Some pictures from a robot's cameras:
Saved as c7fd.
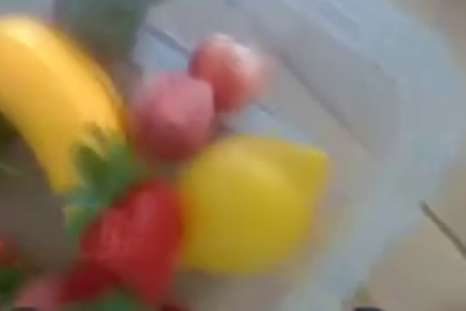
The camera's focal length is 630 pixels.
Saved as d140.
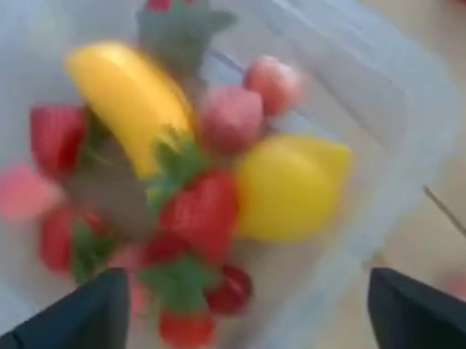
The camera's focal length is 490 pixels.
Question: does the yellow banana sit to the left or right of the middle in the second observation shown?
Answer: left

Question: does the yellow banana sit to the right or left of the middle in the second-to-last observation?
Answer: left

